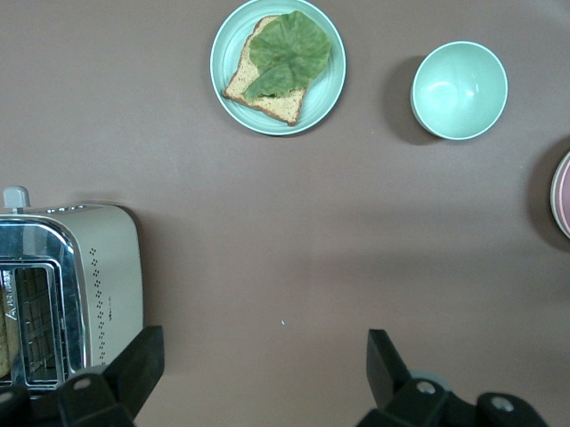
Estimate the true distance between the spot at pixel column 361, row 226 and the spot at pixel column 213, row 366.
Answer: around 34.1 cm
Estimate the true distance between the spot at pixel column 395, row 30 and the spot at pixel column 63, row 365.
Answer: around 63.8 cm
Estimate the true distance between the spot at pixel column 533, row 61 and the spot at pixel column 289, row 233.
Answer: around 46.3 cm
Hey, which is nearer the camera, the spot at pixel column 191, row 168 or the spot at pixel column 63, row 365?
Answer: the spot at pixel column 63, row 365
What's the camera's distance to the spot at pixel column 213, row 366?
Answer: around 58.0 cm
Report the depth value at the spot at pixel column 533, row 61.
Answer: around 53.0 cm
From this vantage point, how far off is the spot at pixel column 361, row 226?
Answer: around 55.5 cm
